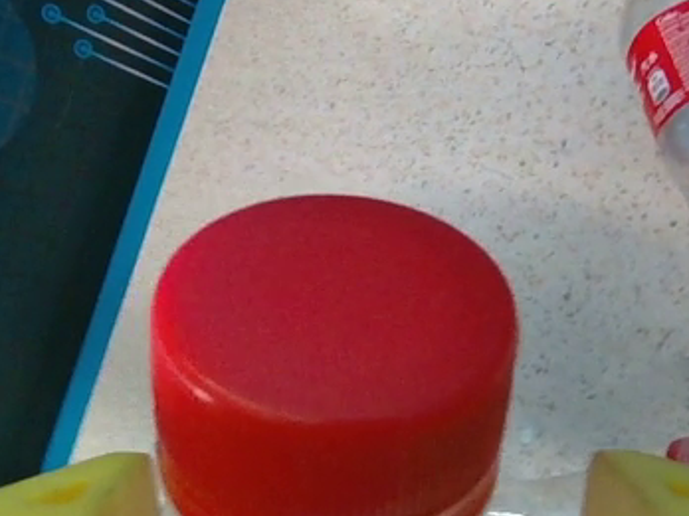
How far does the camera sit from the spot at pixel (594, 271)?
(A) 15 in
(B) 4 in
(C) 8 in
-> (A) 15 in
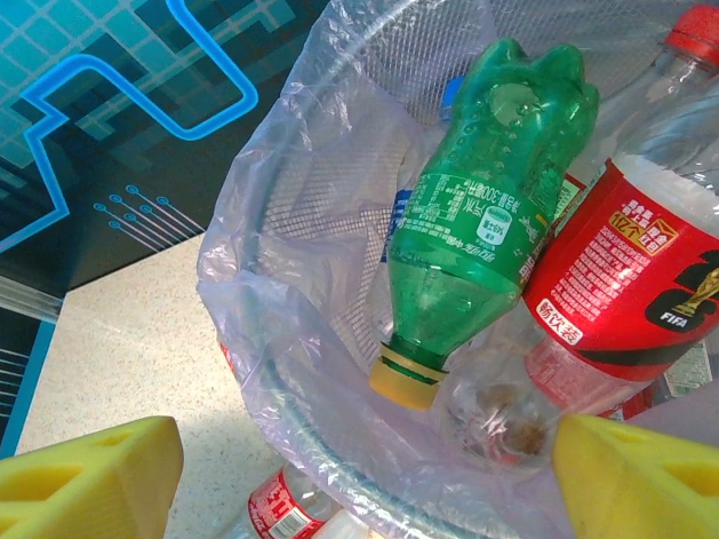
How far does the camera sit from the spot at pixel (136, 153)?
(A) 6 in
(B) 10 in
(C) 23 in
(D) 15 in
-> (C) 23 in
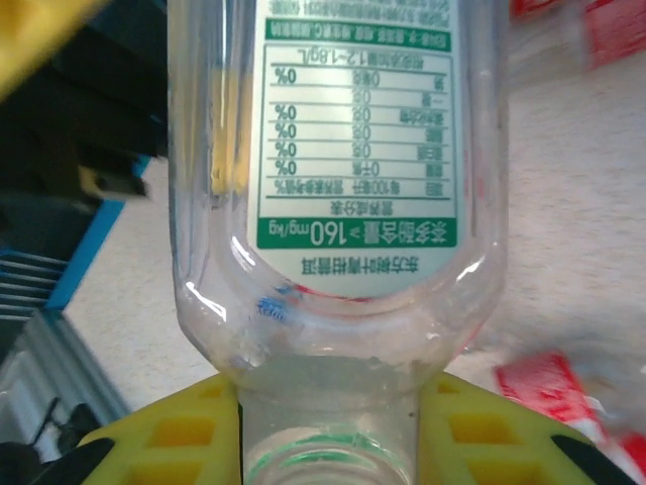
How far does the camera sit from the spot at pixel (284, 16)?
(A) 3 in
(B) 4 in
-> (A) 3 in
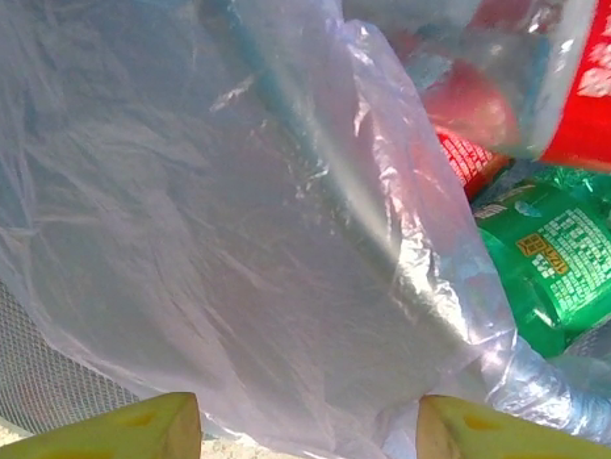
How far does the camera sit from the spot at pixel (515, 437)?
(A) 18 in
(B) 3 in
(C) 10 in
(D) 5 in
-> (B) 3 in
